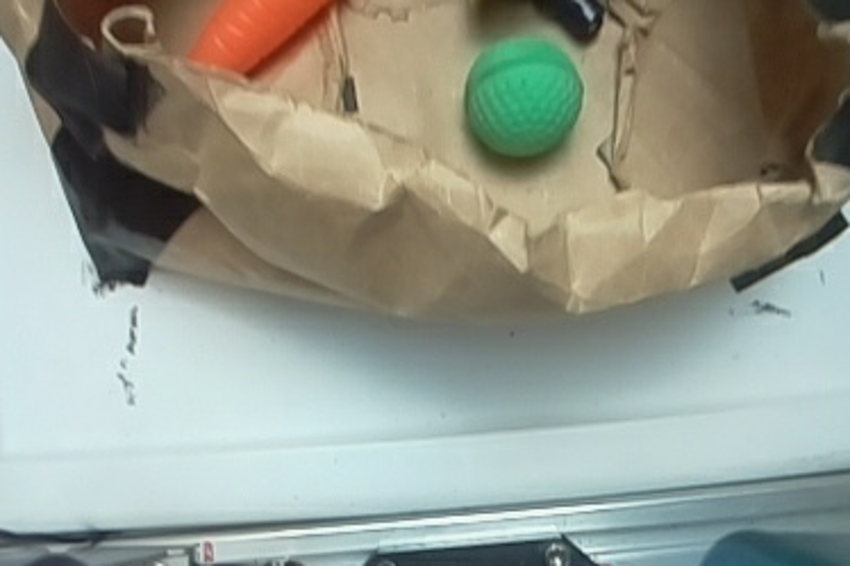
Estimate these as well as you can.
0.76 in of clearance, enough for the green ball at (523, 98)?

No

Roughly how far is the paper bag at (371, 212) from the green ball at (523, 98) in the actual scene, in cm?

10.2 cm

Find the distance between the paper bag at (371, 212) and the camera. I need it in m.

0.168 m

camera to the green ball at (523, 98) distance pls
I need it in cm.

24.3 cm

